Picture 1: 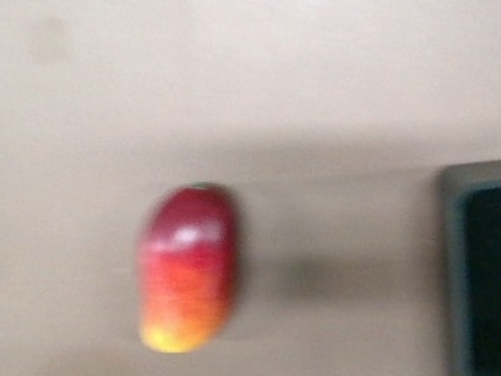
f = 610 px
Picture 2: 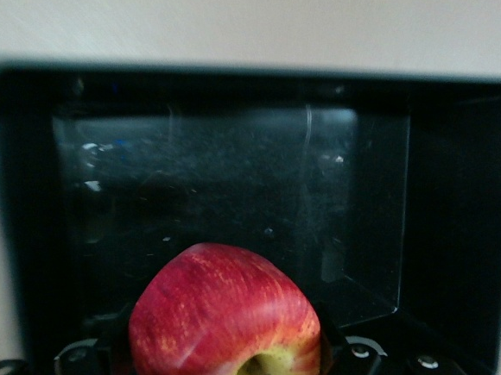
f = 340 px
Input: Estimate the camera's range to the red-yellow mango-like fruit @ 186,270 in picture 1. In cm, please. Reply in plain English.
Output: Depth: 39.3 centimetres.
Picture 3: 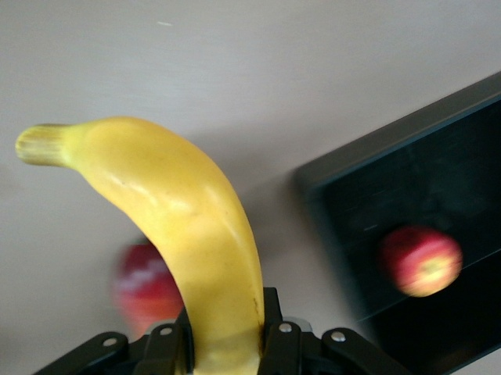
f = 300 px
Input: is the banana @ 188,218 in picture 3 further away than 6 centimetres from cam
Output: Yes.
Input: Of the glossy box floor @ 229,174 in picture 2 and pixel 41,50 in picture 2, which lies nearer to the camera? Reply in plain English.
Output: Pixel 41,50 in picture 2, by the look of it.
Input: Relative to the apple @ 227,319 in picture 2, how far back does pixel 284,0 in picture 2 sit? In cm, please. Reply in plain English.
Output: Just about 12.4 centimetres.
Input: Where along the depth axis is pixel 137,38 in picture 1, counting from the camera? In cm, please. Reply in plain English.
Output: 42.0 centimetres.
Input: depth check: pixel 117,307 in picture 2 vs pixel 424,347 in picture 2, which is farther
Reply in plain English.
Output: Pixel 424,347 in picture 2, I'd say.
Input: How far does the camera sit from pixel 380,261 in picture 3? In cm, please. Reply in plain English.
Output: 37.4 centimetres.
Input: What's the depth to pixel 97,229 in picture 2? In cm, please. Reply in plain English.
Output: Looks like 24.4 centimetres.
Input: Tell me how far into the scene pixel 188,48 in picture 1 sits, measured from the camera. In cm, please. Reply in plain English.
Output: Approximately 41.8 centimetres.
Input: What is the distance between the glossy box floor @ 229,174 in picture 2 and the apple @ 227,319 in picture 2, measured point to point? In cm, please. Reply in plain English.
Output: Roughly 16.1 centimetres in a straight line.
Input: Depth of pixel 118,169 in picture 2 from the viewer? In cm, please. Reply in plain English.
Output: Around 24.2 centimetres.
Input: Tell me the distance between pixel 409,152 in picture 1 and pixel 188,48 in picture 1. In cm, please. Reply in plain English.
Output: Looks like 16.8 centimetres.
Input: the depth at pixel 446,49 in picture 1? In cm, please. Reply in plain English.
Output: 40.2 centimetres.
